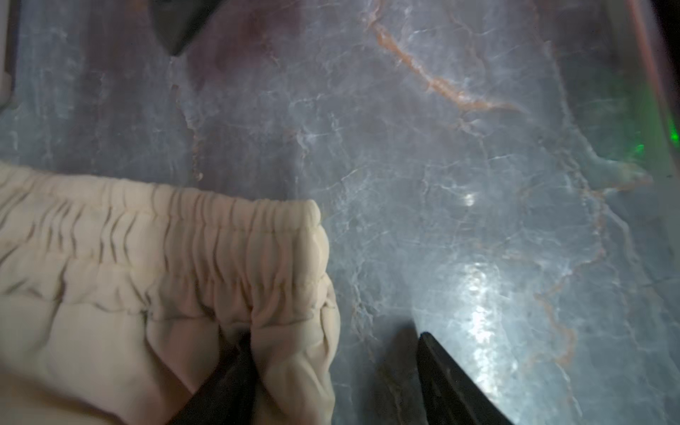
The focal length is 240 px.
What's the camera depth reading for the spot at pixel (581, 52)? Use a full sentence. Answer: The picture puts the spot at pixel (581, 52) at a depth of 4.5 inches.
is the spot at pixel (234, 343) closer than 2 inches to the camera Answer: No
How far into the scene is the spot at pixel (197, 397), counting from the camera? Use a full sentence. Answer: The camera sees the spot at pixel (197, 397) at a depth of 2.6 inches.
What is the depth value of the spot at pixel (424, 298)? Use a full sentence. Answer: The distance from the camera to the spot at pixel (424, 298) is 4.1 inches.
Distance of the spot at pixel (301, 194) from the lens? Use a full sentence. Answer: The spot at pixel (301, 194) appears at a camera distance of 4.7 inches.
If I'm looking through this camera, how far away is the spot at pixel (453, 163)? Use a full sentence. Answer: Looking through the camera, the spot at pixel (453, 163) is about 4.4 inches away.
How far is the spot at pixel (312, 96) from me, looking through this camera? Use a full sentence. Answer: From the lens, the spot at pixel (312, 96) is about 5.0 inches away.
